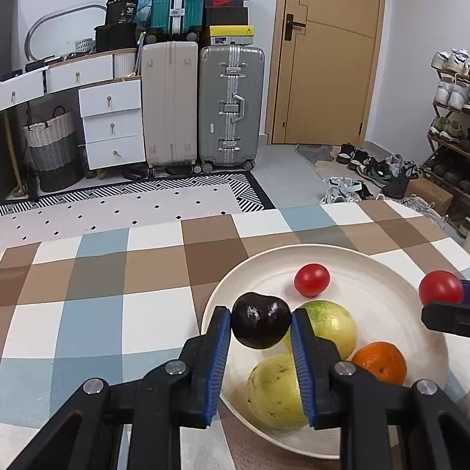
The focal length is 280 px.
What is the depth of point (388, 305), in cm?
23.6
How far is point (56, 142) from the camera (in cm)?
113.6
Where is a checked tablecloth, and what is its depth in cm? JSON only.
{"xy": [67, 304], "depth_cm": 20.9}
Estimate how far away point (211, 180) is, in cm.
145.0
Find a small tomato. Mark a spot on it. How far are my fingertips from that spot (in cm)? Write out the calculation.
Where the fingertips would meet: at (259, 314), depth ≈ 13.1 cm
Small tomato: at (311, 280), depth ≈ 22.9 cm
Forward = object depth − fingertip depth = 22.9 − 13.1 = 9.8 cm
Right of the fingertips ≈ 4.4 cm
Down from the fingertips ≈ -0.3 cm
Total distance = √(forward² + right² + down²) = √(9.8² + 4.4² + (-0.3)²) = 10.7 cm
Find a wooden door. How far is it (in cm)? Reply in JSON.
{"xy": [328, 54], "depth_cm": 170.5}
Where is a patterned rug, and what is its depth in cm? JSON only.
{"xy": [134, 208], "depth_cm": 117.5}
